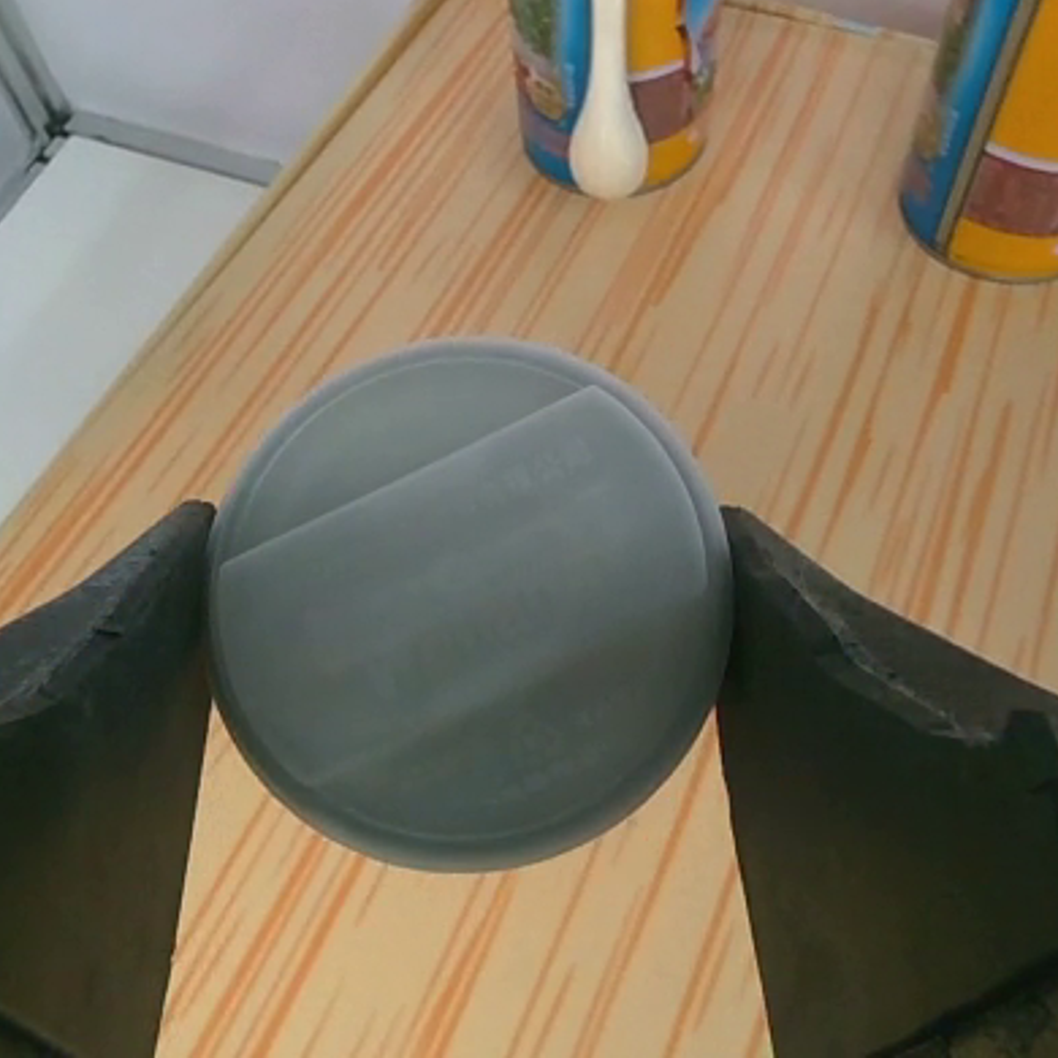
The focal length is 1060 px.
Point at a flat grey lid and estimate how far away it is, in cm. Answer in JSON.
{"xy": [470, 663], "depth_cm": 12.6}
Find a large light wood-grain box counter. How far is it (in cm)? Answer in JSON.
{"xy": [910, 462], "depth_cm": 29.0}
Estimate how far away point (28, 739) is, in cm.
7.5
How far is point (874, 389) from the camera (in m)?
0.305
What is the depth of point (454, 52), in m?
0.401
